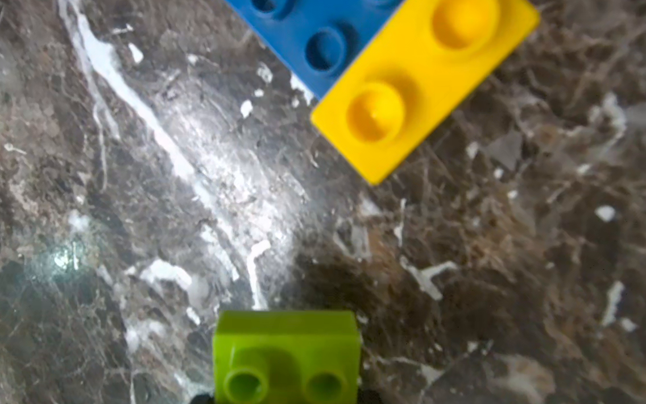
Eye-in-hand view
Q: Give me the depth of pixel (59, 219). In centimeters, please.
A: Approximately 13.1 centimeters
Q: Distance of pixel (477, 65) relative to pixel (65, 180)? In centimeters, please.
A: Approximately 13.3 centimeters
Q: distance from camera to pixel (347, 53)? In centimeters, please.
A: Approximately 7.7 centimeters
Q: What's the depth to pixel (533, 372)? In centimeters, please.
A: Approximately 10.6 centimeters
